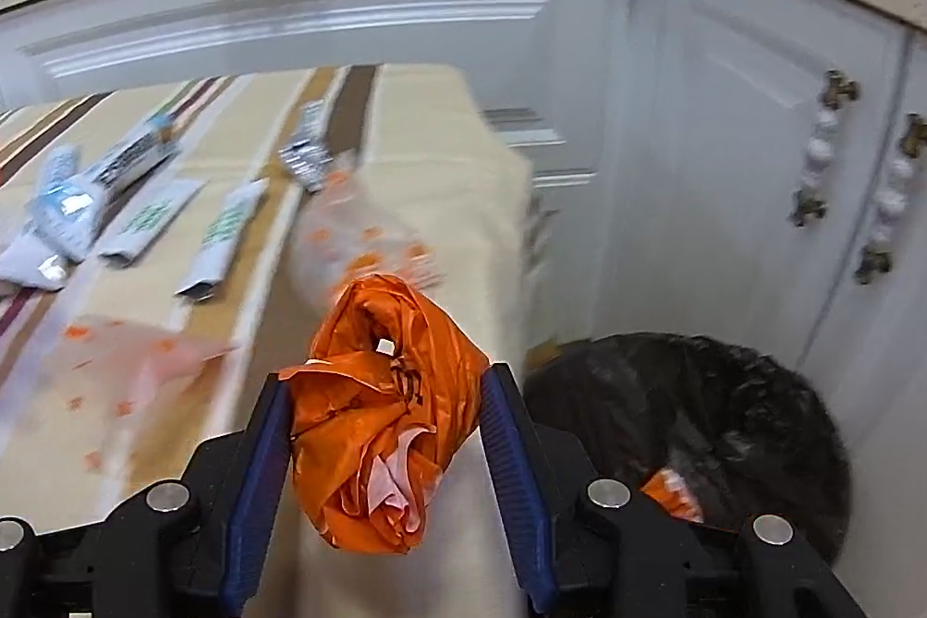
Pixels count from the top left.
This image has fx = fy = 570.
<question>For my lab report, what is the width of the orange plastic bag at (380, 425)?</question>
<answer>3.8 centimetres</answer>
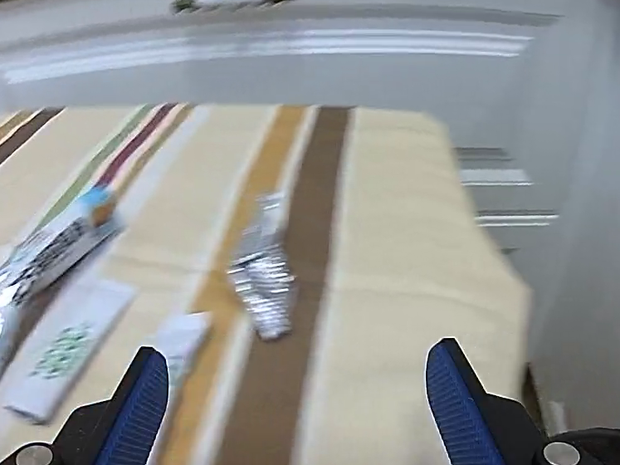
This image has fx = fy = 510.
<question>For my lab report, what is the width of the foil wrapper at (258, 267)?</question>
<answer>2.8 centimetres</answer>
